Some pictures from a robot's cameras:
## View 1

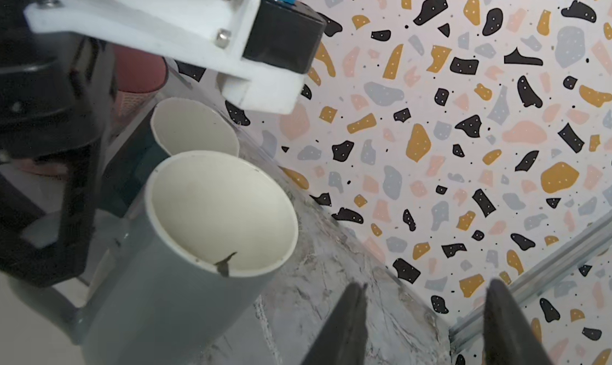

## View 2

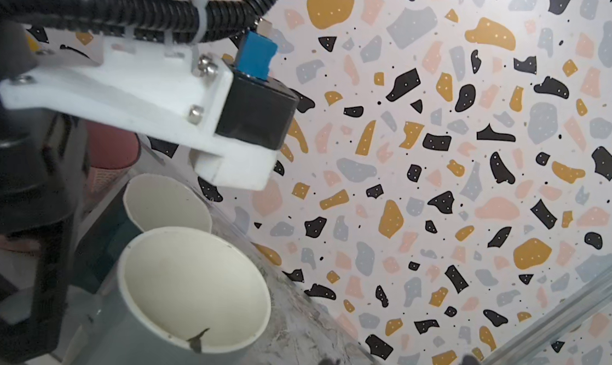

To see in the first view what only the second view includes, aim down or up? up
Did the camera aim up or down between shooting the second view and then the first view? down
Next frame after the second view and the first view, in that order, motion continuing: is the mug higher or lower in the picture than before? higher
